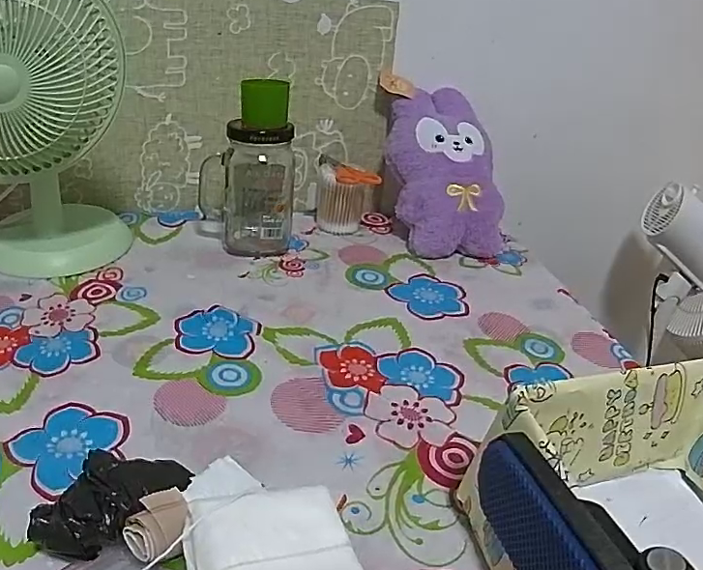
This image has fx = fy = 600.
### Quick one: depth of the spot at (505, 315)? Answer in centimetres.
58.7

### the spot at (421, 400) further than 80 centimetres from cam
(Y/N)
N

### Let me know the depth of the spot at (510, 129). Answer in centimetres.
81.2

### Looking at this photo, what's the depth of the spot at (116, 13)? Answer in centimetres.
61.4

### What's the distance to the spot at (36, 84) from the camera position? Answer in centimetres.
42.7

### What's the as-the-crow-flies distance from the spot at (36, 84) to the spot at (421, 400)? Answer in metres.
0.407

